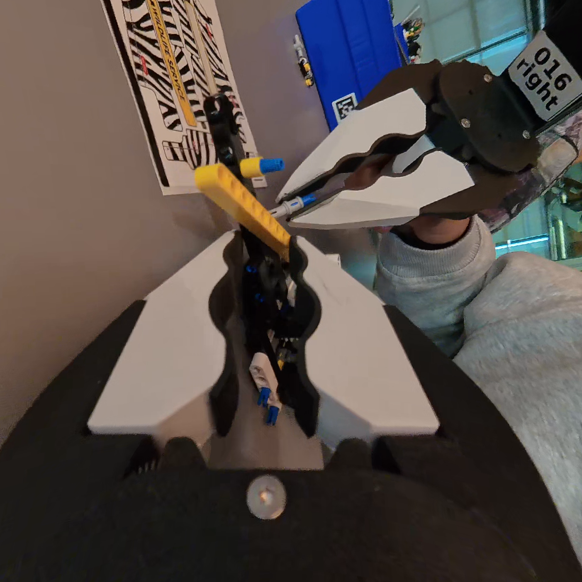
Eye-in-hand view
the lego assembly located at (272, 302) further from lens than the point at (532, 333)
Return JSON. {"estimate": false}
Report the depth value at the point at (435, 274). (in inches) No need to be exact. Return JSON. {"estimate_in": 13}
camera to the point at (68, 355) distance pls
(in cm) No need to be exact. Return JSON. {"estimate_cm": 9}
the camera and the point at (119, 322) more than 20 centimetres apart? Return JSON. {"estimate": false}
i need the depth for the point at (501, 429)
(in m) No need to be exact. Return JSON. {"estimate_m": 0.07}
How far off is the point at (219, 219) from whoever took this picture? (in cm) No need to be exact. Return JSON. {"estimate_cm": 17}
